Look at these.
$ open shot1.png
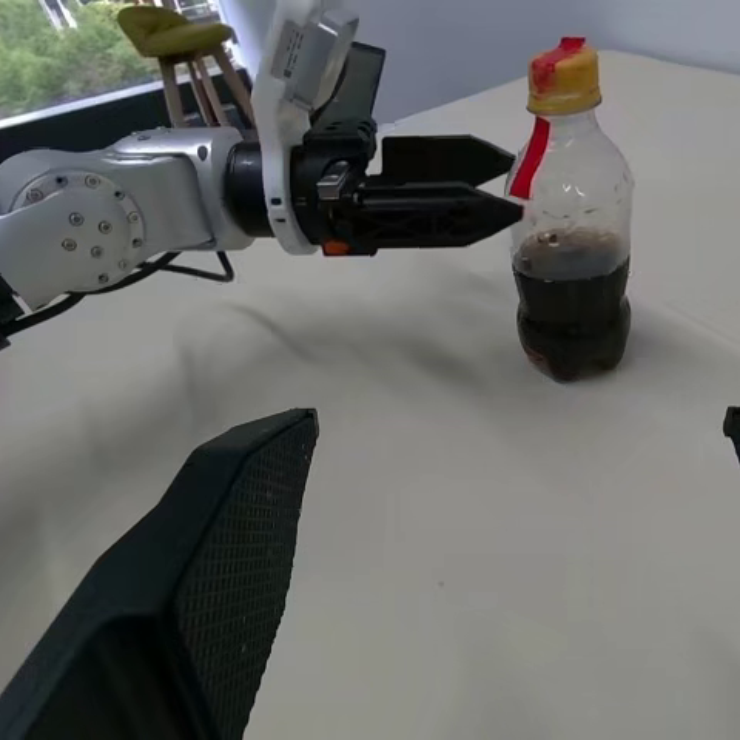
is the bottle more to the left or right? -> right
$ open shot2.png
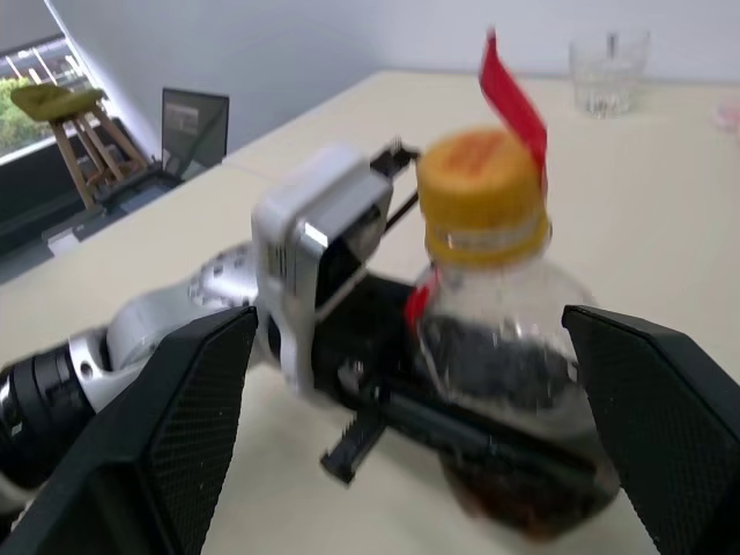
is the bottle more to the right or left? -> right
